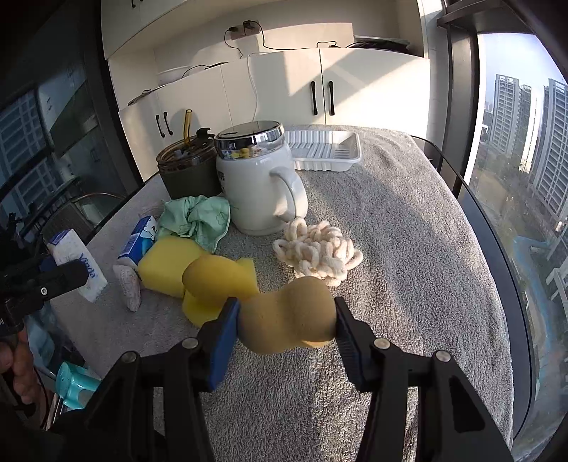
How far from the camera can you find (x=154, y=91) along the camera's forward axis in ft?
2.333

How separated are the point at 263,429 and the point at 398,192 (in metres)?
0.342

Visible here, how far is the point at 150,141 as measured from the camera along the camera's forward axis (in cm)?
92.9

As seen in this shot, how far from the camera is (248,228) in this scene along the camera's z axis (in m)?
0.255

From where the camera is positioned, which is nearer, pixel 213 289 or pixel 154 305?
pixel 213 289

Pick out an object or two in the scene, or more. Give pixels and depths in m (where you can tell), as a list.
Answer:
- white ribbed tray [323, 149]: 0.437 m
- green cloth [199, 220]: 0.230 m
- cream knotted rope [320, 252]
- yellow egg-shaped sponge [209, 281]: 0.147 m
- tan gourd-shaped makeup sponge [289, 320]: 0.099 m
- grey towel-covered table [408, 249]: 0.216 m

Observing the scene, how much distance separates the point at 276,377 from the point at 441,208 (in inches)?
12.23

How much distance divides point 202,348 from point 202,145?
0.836 feet

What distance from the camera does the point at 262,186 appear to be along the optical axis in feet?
0.704

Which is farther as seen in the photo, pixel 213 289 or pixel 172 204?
pixel 172 204

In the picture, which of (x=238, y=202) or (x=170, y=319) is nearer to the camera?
(x=170, y=319)

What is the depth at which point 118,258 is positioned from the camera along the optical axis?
0.185 m

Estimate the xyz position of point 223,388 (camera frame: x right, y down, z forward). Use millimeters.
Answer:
(-48, 111, 139)

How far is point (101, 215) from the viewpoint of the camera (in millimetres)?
1542

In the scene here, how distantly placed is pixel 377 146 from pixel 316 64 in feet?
1.359

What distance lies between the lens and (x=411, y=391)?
0.376 feet

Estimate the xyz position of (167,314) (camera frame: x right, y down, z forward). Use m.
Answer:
(-0.121, 0.069, 0.193)

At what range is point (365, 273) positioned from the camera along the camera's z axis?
203mm
